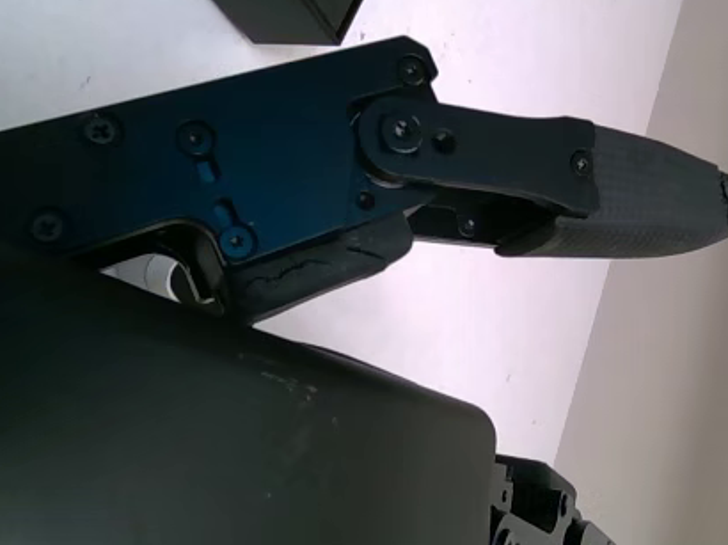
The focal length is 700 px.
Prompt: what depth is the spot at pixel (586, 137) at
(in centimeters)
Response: 9.8 centimeters

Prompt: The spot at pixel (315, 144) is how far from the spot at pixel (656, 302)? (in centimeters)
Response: 68.1 centimeters

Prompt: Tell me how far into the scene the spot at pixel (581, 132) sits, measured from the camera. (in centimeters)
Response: 9.7 centimeters

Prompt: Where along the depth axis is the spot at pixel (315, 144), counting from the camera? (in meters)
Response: 0.087 meters

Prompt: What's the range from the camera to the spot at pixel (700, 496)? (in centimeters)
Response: 62.6 centimeters

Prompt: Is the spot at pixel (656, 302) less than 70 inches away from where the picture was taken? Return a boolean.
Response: true

